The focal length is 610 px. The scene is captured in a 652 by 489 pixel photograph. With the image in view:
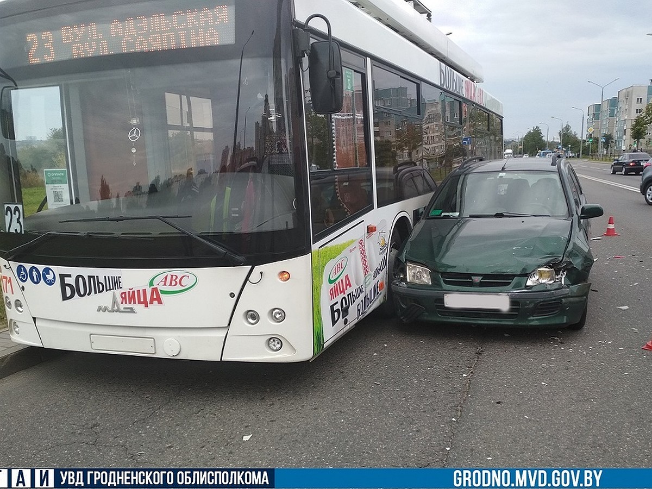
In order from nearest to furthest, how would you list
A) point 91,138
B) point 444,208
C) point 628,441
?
1. point 628,441
2. point 91,138
3. point 444,208

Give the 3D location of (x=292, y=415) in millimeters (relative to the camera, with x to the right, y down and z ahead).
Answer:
(-226, 1159, 4113)

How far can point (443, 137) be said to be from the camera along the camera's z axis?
8.59 m

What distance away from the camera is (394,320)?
646 centimetres

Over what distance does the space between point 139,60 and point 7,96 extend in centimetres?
116

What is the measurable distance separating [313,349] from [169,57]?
86.1 inches

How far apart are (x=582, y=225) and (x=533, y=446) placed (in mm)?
3492

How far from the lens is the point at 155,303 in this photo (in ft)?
13.6

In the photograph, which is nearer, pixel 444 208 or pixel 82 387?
pixel 82 387

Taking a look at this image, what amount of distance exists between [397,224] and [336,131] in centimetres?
203

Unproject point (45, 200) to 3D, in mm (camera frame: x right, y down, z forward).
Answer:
(-1998, -312, 4340)

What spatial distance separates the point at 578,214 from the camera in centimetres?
643

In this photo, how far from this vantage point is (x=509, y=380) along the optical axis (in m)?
4.64

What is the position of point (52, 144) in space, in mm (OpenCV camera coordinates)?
(-1934, -706, 4309)

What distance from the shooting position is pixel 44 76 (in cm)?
427

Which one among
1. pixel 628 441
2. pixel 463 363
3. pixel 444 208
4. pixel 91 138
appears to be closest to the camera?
pixel 628 441

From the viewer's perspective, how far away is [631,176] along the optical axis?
41719 mm

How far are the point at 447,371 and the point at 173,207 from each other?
2494 mm

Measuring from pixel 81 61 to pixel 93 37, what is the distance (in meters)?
0.19

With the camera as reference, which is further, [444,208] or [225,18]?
[444,208]

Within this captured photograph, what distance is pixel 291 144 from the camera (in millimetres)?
4039

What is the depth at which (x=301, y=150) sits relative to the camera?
13.4ft
